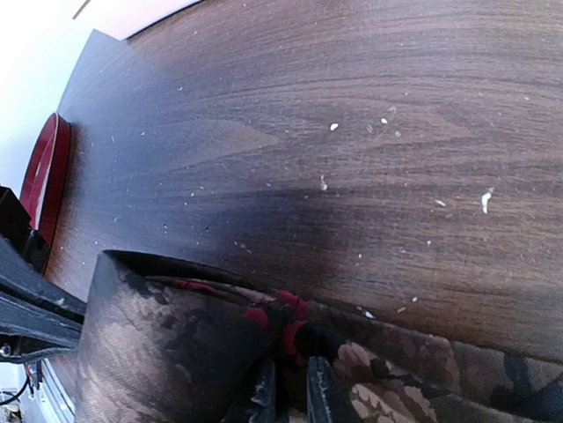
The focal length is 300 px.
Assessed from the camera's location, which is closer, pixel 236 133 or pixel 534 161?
pixel 534 161

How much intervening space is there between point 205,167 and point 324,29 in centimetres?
9.8

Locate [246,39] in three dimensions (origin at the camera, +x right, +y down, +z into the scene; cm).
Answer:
(-2.4, -10.7, 16.7)

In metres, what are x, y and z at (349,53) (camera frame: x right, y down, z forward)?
(0.030, -0.072, 0.124)

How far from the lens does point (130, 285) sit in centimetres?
6.7

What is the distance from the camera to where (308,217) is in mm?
119

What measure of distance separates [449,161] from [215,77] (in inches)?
5.70

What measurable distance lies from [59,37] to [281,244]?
766mm

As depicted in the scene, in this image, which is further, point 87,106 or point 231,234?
point 87,106

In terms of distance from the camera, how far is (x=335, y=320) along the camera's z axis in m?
0.102

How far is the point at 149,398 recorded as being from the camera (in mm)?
58

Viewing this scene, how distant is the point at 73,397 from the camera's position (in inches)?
8.72

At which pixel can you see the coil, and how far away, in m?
[60,165], 0.308 m

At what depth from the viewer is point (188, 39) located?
209 millimetres

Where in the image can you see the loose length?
[422,380]

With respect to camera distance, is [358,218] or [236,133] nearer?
[358,218]

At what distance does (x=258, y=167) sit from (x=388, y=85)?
0.225ft

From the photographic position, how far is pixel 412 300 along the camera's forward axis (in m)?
0.091

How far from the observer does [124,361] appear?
0.061 meters
